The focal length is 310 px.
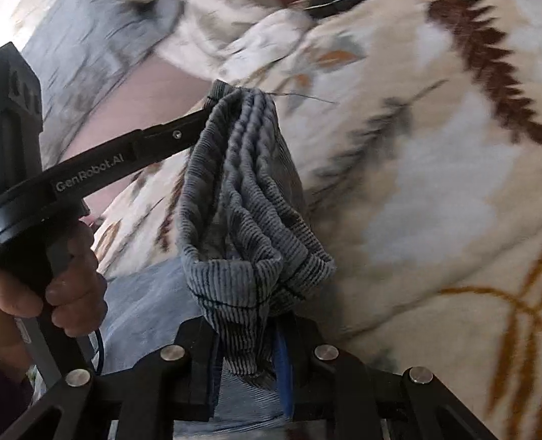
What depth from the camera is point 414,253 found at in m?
0.155

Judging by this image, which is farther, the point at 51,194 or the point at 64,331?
the point at 64,331

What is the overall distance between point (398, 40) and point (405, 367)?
284 mm

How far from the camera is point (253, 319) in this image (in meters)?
0.094

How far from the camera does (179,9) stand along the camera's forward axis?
452 mm

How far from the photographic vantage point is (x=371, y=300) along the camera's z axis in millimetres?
158

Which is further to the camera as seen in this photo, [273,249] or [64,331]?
[64,331]

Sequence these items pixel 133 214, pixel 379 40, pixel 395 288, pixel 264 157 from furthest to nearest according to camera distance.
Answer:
1. pixel 133 214
2. pixel 379 40
3. pixel 395 288
4. pixel 264 157

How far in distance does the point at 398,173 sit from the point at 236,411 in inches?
7.23

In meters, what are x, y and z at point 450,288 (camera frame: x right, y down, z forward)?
(0.089, 0.034, 0.131)

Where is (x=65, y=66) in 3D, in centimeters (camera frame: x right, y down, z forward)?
(-40.5, -30.8, 46.1)

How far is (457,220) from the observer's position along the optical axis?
0.480ft

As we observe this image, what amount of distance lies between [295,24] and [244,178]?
1.252ft

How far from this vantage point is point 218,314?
93 mm

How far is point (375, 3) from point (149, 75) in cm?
42.5

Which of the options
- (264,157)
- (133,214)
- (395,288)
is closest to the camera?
(264,157)

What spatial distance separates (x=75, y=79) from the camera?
1.552 ft

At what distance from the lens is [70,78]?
18.47 inches

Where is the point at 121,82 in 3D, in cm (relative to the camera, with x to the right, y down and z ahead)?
(-29.3, -27.4, 52.1)

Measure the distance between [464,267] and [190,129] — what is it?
0.160 m

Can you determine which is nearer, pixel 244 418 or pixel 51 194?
pixel 51 194

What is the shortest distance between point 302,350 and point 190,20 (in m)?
0.556

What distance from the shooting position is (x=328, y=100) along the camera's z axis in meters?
0.287
